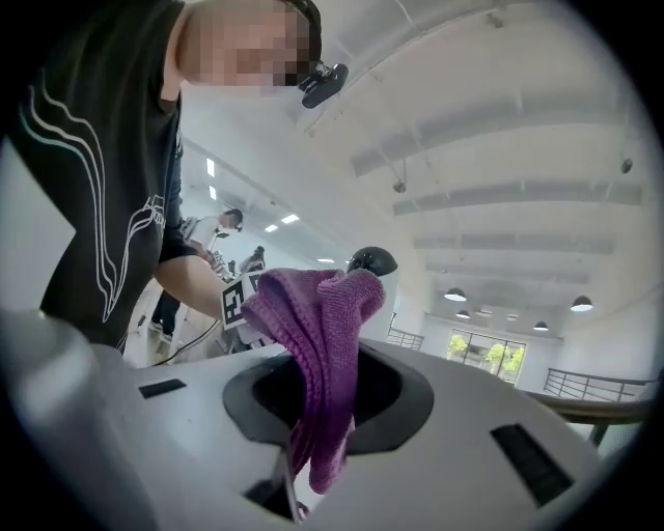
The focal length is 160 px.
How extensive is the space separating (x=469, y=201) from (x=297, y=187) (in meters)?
3.320

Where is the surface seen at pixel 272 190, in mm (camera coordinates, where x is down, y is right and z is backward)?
(-1100, -905, -2185)

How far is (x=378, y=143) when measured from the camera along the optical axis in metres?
2.192

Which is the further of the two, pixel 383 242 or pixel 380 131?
pixel 383 242

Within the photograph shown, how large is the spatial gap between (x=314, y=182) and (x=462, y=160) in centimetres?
258.6

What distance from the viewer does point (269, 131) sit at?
77.60 inches

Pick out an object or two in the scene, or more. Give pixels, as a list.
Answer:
- cloth (317, 333)

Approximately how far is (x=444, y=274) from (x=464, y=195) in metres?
3.475

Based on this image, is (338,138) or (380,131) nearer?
(380,131)

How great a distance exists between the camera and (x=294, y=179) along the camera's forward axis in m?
2.371

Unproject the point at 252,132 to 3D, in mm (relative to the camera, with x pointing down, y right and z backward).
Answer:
(-1989, -1207, -1831)

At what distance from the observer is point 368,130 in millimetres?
1997

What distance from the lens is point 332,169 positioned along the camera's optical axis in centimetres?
277.1

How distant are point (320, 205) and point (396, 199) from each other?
79.58 inches

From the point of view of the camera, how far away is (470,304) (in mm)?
5024

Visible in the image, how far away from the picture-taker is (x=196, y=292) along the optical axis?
0.218m

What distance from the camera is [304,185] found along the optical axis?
2.497 meters
